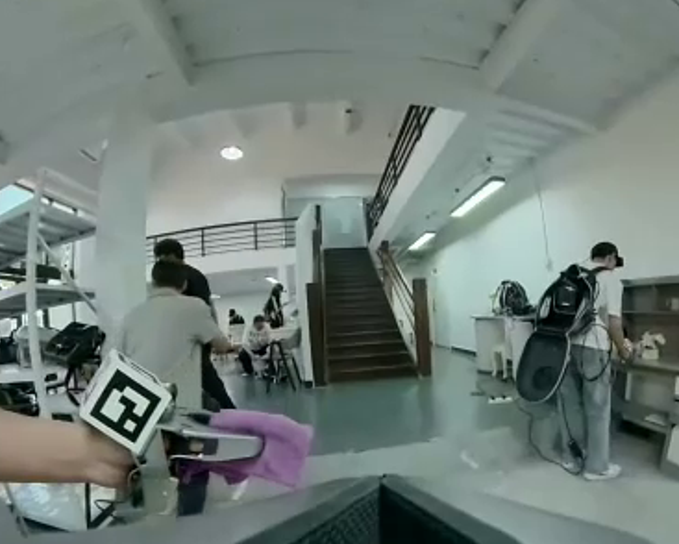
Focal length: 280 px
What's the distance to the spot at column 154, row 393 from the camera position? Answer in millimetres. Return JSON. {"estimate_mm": 273}
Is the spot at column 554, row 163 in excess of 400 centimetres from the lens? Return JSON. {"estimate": false}
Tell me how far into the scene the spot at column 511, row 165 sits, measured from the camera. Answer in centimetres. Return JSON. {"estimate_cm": 298}
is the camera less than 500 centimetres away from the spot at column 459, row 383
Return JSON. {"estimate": true}
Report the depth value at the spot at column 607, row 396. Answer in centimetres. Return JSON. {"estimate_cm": 108}
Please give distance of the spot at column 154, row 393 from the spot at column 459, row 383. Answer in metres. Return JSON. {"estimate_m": 3.04}
